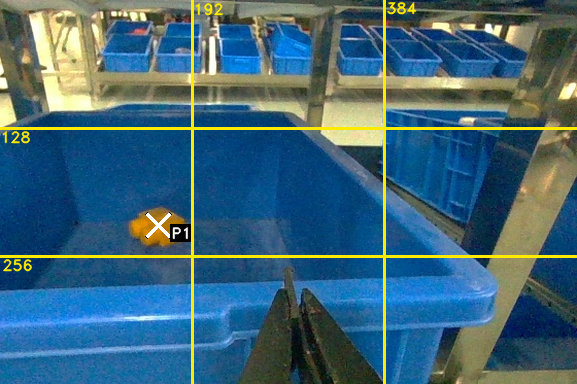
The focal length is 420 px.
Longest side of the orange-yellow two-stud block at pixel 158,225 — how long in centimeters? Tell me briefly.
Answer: About 7.8cm.
